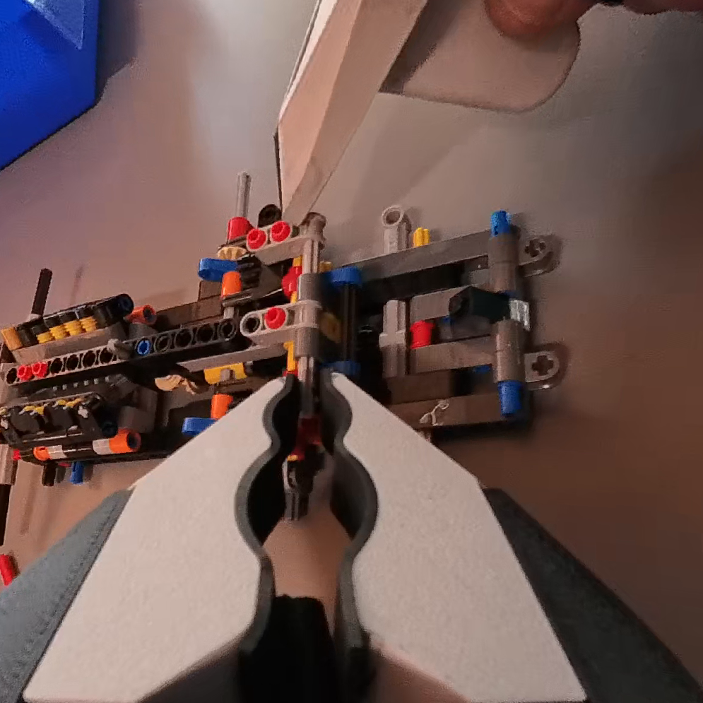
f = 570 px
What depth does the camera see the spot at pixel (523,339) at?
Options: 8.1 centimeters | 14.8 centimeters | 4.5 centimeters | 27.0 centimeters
14.8 centimeters
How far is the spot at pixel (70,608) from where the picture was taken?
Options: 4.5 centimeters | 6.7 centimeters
6.7 centimeters
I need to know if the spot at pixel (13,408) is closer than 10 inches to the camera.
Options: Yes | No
Yes
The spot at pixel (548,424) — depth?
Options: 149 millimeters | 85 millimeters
149 millimeters
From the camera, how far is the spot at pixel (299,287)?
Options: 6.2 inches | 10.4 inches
6.2 inches
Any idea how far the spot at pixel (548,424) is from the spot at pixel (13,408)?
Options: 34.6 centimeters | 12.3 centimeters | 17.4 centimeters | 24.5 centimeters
17.4 centimeters
